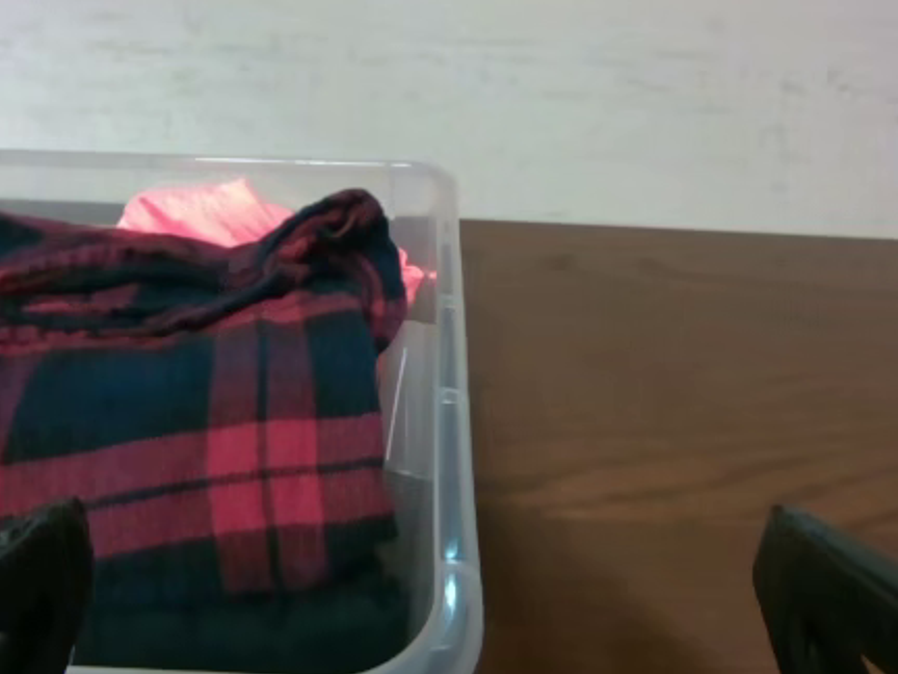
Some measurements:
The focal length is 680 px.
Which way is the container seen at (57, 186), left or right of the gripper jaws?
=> left
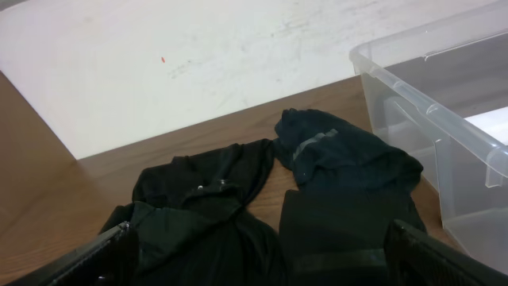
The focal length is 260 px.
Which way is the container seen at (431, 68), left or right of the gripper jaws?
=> right
